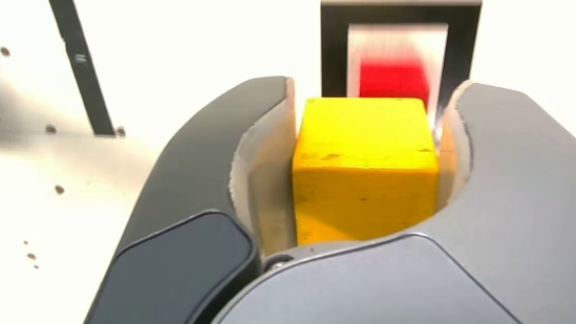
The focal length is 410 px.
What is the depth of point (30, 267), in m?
0.444
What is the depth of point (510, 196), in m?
0.068
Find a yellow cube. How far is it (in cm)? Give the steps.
Pixel: (372, 189)
Edge pixels: (293, 171), (436, 171)
Size in pixels = 436 − 293 = 143 px
Actual size ≈ 3.7 cm
Depth = focal length × actual size / size in pixels = 410 × 3.7 / 143 = 10.6 cm
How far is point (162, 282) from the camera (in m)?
0.065
